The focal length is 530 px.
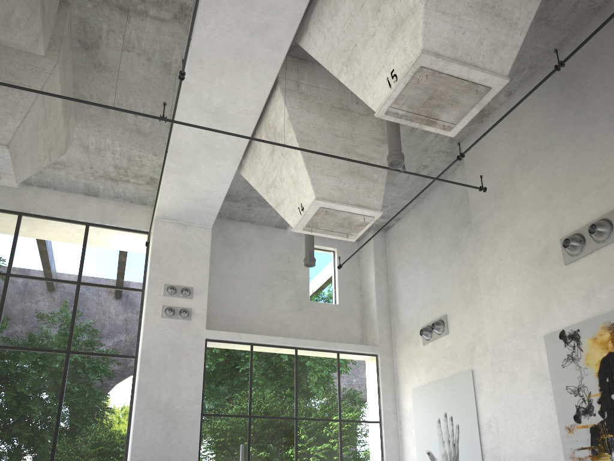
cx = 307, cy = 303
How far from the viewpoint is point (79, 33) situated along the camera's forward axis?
28.3ft

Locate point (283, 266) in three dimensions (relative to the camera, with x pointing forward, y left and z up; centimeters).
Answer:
(1458, 64, 104)

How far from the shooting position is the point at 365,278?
49.7 ft

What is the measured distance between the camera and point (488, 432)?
10.2m

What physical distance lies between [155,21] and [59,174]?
17.7 ft

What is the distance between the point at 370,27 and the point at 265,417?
8.56m

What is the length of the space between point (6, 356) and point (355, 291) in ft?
54.5

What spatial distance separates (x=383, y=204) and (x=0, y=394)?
1777 cm

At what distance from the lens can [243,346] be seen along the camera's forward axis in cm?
2817

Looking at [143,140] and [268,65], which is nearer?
[268,65]

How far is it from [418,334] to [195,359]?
213 inches

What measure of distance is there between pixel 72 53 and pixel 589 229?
29.0ft

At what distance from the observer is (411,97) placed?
6332 mm

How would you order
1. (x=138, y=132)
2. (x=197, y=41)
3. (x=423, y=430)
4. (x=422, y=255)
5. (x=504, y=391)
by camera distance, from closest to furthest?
(x=197, y=41) → (x=504, y=391) → (x=138, y=132) → (x=423, y=430) → (x=422, y=255)

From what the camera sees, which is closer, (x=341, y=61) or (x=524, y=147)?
(x=341, y=61)

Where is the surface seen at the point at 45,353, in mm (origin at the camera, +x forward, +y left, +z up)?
(24624, 12237, -2308)

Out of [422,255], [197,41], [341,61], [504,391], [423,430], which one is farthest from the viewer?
[422,255]

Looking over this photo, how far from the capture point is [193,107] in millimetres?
9202

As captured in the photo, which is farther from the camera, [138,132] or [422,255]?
[422,255]

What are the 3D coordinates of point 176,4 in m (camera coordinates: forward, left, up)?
(8.13, 2.01, 4.62)

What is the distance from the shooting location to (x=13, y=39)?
20.0 feet

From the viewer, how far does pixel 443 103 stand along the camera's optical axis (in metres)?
6.43

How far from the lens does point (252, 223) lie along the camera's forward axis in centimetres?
1466
